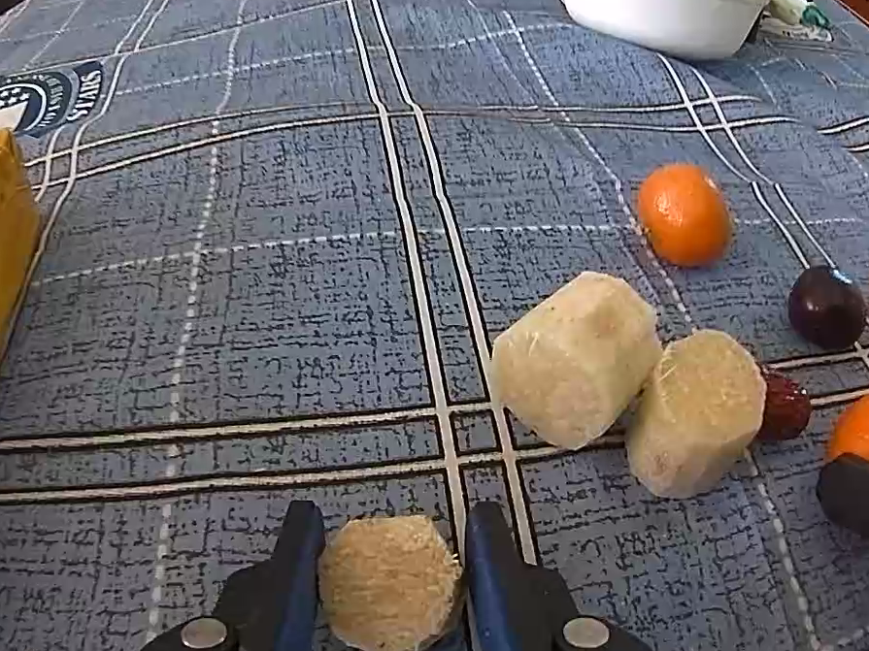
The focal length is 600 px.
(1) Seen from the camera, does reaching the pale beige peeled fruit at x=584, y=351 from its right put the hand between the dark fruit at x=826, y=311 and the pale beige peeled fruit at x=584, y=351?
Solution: Yes.
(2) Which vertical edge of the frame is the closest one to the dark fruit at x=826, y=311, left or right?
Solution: Right.
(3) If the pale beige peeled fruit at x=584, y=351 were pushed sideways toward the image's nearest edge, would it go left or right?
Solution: Right.
